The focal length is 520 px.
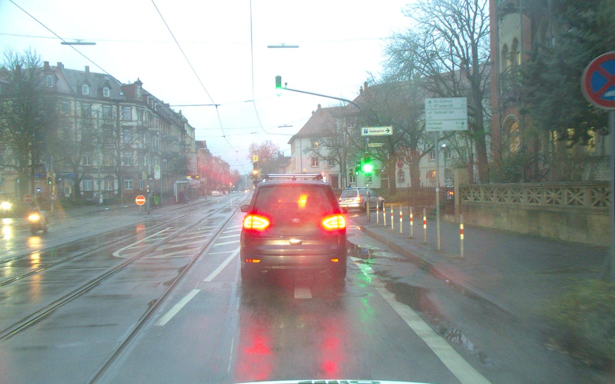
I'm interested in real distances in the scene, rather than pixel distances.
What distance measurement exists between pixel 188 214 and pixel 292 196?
28.8 metres

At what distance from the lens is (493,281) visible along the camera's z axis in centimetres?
866

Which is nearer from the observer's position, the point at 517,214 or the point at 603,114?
the point at 603,114

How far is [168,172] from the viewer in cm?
3556

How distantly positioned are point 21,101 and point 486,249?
43074 mm

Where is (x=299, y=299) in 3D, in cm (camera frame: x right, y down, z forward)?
(-20, 161, 791)

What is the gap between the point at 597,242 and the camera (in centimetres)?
1158

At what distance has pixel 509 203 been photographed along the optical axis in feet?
51.3

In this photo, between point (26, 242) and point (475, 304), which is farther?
point (26, 242)

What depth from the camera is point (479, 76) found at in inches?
1393

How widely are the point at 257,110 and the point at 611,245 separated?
91.6 ft

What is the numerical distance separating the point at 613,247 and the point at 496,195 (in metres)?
5.56

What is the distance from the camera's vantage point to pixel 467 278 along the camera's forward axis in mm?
9103

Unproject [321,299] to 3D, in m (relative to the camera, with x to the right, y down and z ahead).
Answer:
(0.14, 1.61, 7.86)

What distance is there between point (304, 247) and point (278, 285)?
70cm

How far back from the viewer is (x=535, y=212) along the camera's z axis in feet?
46.3

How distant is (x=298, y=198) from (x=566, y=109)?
4.03 metres

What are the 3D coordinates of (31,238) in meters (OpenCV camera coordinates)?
(-21.26, 3.57, 39.12)

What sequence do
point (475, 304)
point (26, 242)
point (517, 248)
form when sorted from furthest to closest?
point (26, 242) → point (517, 248) → point (475, 304)

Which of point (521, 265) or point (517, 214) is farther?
point (517, 214)

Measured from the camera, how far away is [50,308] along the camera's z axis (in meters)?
6.78

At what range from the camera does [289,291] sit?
26.2 ft

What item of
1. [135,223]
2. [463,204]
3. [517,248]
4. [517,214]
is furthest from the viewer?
[135,223]
